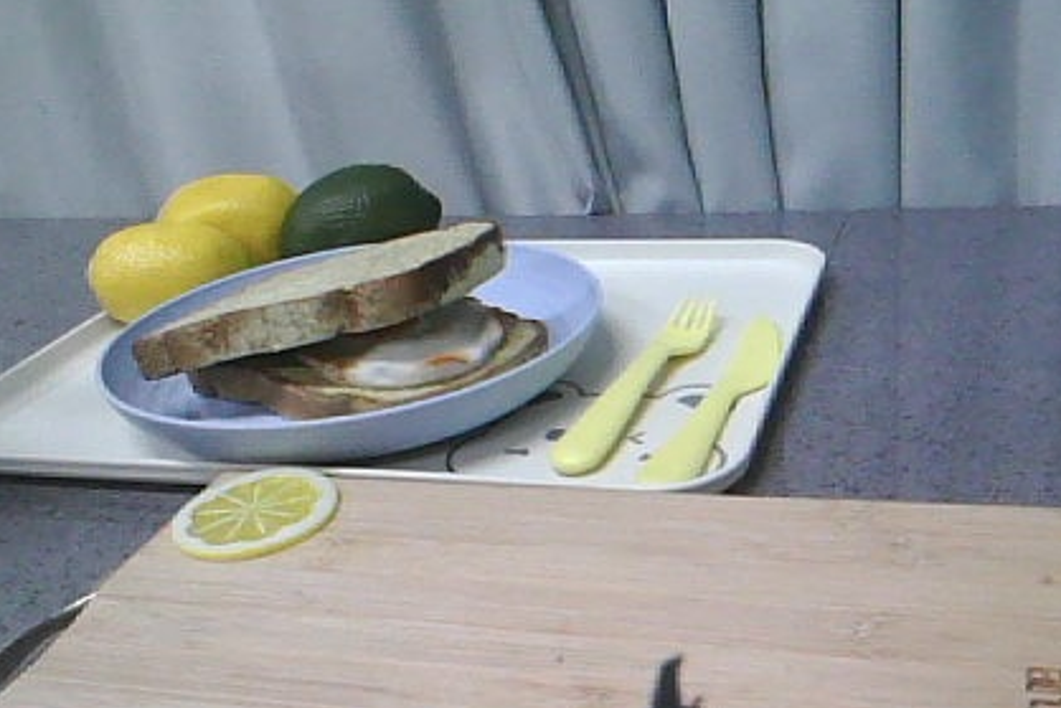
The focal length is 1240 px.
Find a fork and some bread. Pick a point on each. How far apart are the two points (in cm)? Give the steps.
Fork: at (590, 440), depth: about 48.4 cm
Bread: at (364, 288), depth: about 48.7 cm
Difference across the image: about 10.7 cm
Depth difference = 48.7 - 48.4 = 0.3 cm
Distance = sqrt(difference across the image^2 + depth difference^2) = sqrt(10.7^2 + 0.3^2) = 10.7 cm
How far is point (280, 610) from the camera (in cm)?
39.4
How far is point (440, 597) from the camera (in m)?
0.390
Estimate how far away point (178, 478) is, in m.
0.509
